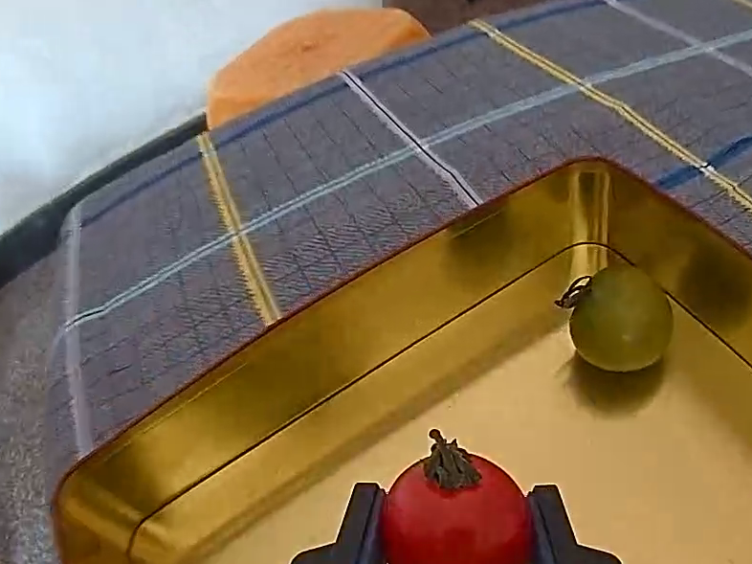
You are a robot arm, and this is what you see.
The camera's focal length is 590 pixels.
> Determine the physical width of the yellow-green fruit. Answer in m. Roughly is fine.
0.04 m
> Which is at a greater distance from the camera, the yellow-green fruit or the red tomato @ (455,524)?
the yellow-green fruit
